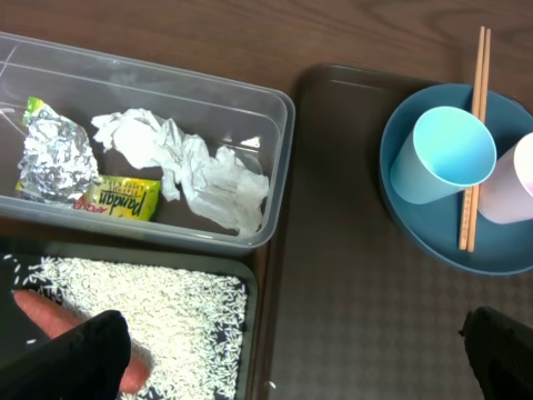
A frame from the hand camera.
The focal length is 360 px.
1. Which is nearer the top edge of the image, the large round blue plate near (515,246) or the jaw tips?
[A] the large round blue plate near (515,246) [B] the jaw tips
A
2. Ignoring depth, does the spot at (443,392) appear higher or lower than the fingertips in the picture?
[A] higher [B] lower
B
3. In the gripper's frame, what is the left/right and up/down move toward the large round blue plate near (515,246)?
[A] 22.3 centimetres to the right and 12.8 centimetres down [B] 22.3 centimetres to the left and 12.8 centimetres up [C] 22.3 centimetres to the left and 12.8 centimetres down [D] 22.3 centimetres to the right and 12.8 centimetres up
A
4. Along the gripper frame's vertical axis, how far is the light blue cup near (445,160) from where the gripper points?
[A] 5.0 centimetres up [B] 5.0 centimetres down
B
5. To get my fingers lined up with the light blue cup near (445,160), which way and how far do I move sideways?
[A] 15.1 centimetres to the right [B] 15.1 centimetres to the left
A
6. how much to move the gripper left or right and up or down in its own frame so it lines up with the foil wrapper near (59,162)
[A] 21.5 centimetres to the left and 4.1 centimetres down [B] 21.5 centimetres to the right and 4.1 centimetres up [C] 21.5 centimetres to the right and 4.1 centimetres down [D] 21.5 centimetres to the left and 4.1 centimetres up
A
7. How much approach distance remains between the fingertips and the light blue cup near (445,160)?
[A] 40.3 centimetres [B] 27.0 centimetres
B
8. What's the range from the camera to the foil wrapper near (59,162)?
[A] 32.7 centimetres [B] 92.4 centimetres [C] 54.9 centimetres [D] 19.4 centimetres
A
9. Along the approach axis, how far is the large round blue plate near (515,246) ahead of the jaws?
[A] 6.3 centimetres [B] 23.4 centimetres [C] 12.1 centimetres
B
